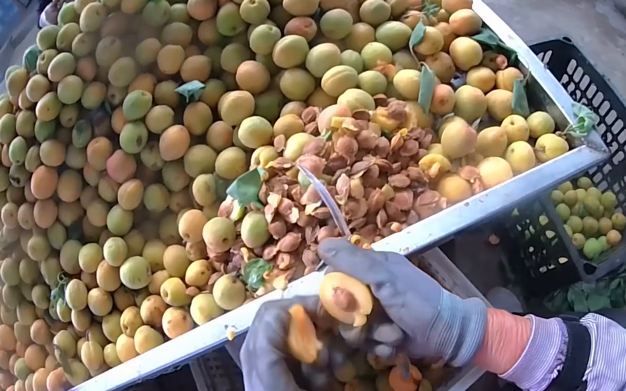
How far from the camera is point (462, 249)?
77.0 cm

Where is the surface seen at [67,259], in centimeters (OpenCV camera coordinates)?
(-37.1, 7.5, 42.3)

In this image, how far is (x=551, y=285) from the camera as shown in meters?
0.66

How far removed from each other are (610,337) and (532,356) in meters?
0.08

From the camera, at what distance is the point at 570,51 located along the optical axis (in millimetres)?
607

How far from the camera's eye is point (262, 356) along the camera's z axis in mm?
226

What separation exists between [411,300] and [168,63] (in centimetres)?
41.5

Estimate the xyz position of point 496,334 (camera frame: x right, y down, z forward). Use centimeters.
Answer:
(13.3, 10.1, 21.8)

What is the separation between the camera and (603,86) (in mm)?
541

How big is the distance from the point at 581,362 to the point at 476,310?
102 mm

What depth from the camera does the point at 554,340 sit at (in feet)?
0.67

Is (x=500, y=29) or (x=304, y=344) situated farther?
(x=500, y=29)

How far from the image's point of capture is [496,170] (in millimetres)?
349

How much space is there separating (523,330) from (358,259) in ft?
0.46

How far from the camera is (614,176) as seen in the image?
0.61m

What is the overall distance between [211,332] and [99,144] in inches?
11.44

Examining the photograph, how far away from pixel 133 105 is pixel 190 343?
0.29 metres

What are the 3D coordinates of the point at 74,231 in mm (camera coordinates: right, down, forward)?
(-370, 36, 446)

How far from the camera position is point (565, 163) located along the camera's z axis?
1.022 feet
